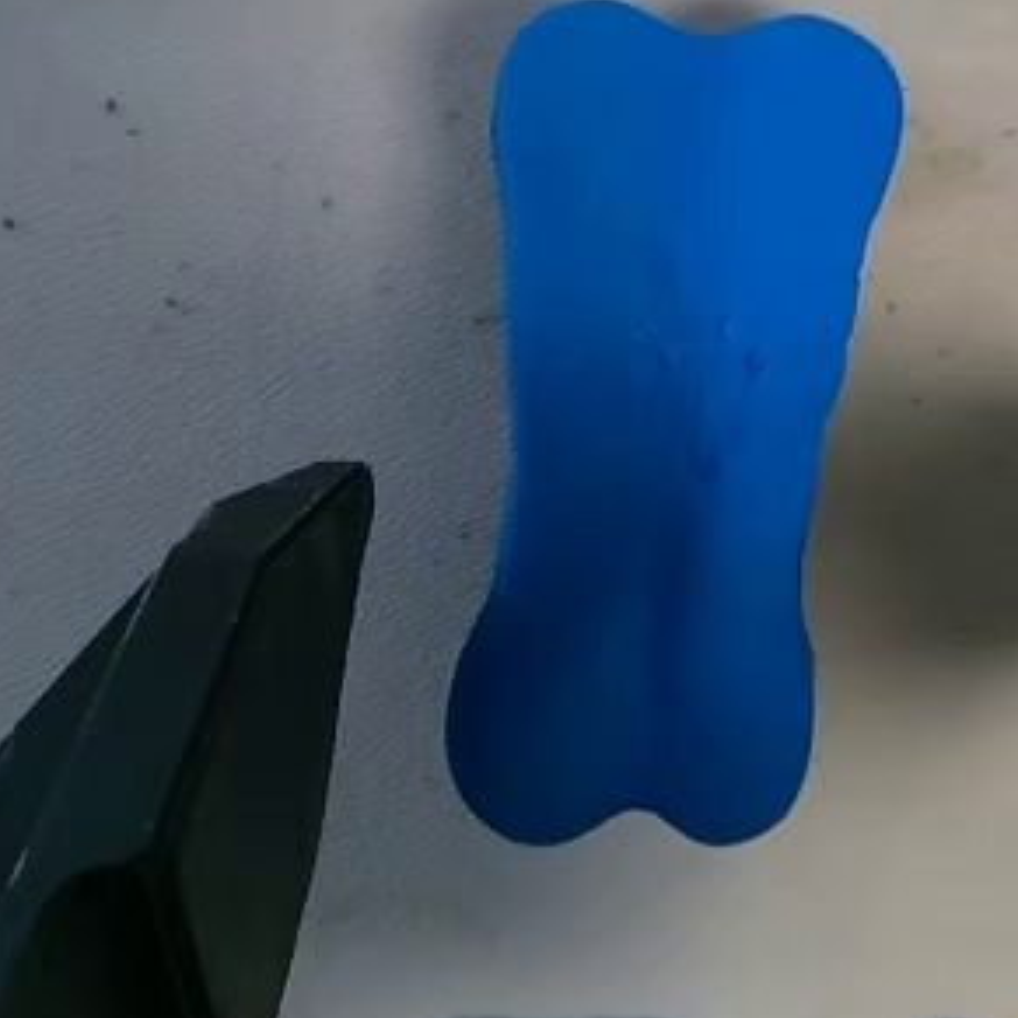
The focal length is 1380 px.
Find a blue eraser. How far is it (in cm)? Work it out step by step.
Position in the image: (666, 446)
Opposite edges: (640, 808), (704, 34)
Size in the image = √((704 - 640)² + (808 - 34)²) = 777 px
Real size ≈ 6.6 cm
Distance from the camera = focal length · real size / size in the image = 1380 · 6.6 / 777 = 11.7 cm
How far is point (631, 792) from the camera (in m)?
0.120
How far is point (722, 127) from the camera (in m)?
0.116
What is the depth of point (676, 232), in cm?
11.6
